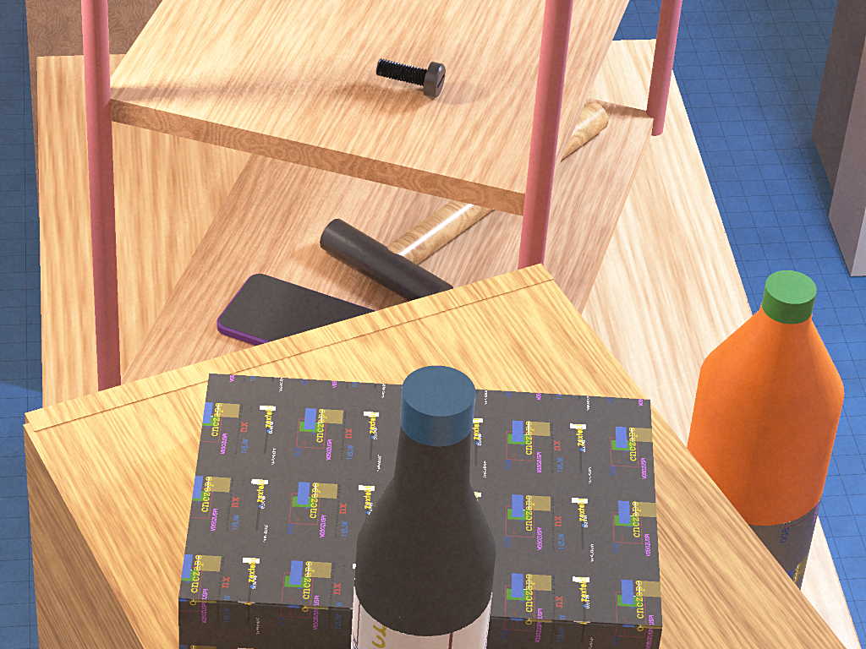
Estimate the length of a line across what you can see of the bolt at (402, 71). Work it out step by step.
Real size ≈ 4.5 cm
Opposite edges: (377, 65), (443, 82)
Size in pixels = √((443 − 377)² + (82 − 65)²) = 68 px
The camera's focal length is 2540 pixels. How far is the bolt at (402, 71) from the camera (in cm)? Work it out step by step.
Depth = focal length × real size ÷ size in pixels = 2540 × 4.5 ÷ 68 = 168.1 cm
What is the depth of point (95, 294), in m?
1.733
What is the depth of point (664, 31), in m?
2.030
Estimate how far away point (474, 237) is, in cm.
196.0
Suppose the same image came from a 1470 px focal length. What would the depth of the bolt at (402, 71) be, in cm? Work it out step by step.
Depth = focal length × real size ÷ size in pixels = 1470 × 4.5 ÷ 68 = 97.3 cm
